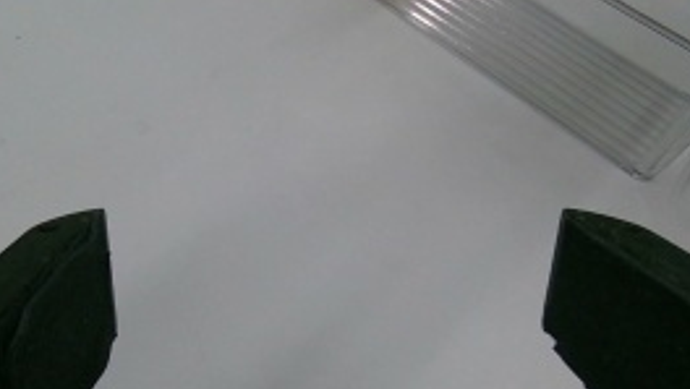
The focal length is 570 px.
In the real scene, pixel x=37, y=131 and pixel x=189, y=1 are separated by 12.9 centimetres, point to point.
In the real scene, pixel x=636, y=139 and pixel x=35, y=150 are separated by 32.2 centimetres, point to point.
In the real scene, pixel x=670, y=210 and pixel x=254, y=236 are separated by 22.2 centimetres, point to point.
In terms of distance to the camera, between pixel x=35, y=150 and pixel x=636, y=139 the larger belongs to pixel x=636, y=139.
Depth-wise, of pixel x=670, y=210 and pixel x=333, y=231, the nearer is pixel x=333, y=231.
From the viewpoint, pixel x=189, y=1 is farther than pixel x=254, y=236 by approximately 9.1 centimetres.
The distance from the camera to pixel x=37, y=131 is 26.1 centimetres.
